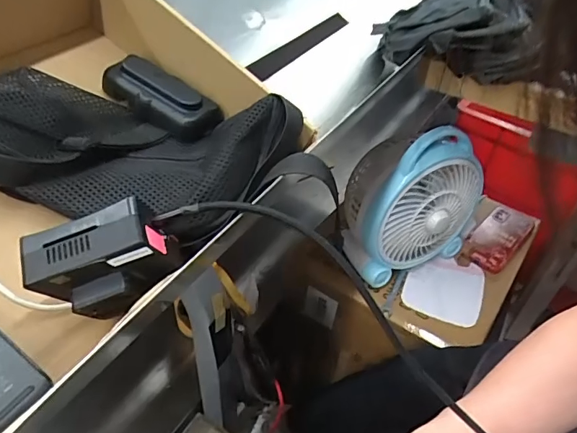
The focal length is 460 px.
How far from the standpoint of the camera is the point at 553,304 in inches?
40.48

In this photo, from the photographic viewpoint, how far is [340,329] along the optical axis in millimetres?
805

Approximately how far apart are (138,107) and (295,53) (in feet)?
0.911

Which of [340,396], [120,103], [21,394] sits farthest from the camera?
[340,396]

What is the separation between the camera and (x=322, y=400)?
0.728 meters

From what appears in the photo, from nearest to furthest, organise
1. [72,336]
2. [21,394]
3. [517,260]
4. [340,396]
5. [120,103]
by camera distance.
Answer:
[21,394]
[72,336]
[120,103]
[340,396]
[517,260]

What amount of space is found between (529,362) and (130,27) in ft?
1.572

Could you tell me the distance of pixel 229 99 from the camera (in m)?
0.491

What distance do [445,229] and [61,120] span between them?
55.9 cm

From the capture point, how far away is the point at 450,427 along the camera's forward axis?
0.362 m

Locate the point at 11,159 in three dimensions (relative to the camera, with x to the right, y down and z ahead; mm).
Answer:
(-190, -39, 314)

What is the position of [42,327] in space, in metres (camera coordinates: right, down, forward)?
(-0.167, 0.076, 0.311)

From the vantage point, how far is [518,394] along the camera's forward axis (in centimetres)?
36.0

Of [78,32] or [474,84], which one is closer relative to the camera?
[78,32]

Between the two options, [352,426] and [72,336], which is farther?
[352,426]

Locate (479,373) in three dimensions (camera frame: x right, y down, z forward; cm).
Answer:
(22.5, 18.5, 53.8)

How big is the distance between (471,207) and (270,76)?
1.307 ft

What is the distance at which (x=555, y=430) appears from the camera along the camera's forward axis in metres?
0.351

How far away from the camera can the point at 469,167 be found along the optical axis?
681 millimetres

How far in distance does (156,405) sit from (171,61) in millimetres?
520

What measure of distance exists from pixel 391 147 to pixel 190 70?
363 mm

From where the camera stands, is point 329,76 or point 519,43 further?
point 329,76

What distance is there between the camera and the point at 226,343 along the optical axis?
550 millimetres
